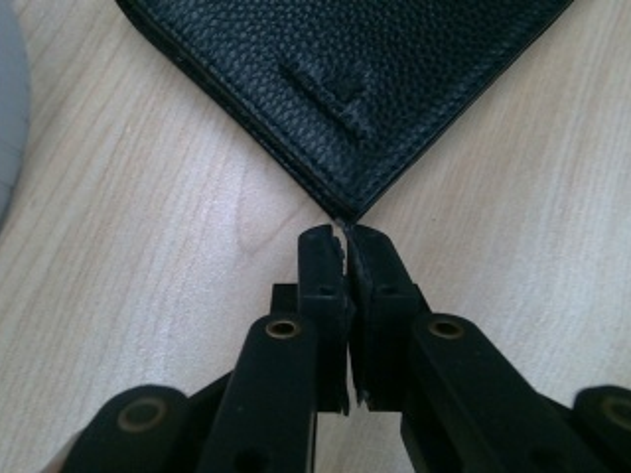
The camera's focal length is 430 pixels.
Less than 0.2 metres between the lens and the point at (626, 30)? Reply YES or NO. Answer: YES
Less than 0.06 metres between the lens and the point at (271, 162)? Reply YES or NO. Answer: NO
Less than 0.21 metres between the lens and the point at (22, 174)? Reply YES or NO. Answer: YES
